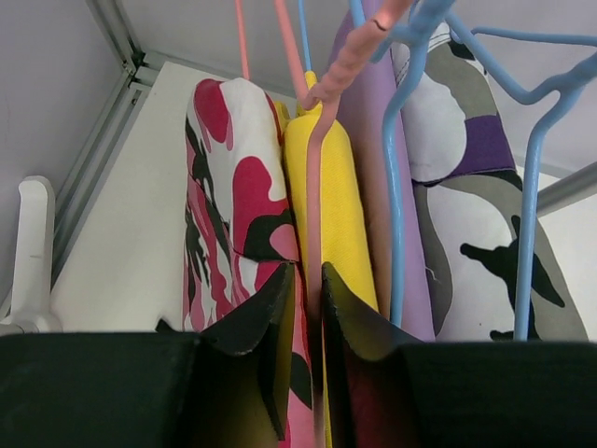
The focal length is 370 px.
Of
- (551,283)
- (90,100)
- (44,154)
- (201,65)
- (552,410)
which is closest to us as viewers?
(552,410)

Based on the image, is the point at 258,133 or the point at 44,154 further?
the point at 44,154

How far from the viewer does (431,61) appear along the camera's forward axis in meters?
0.256

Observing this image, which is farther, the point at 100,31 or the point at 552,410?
the point at 100,31

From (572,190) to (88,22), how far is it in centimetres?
56.0

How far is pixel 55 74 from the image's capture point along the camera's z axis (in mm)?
421

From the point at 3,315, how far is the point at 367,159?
1.502 feet

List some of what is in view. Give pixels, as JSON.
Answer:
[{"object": "pink hanger", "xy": [315, 187]}]

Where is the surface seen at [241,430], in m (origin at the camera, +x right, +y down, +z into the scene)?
(-0.010, 0.033, 0.058)

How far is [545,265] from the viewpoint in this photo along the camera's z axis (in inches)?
8.02

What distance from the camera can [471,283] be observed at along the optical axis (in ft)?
0.704

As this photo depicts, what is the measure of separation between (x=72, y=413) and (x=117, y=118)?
22.30 inches

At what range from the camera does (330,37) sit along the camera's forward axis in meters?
0.430

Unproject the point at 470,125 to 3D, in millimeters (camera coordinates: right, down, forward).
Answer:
(108, -64, 233)

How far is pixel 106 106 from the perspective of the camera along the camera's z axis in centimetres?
52.1

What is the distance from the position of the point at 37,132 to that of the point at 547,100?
0.618m

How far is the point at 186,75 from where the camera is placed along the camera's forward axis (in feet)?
1.706

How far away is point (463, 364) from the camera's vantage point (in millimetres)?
32
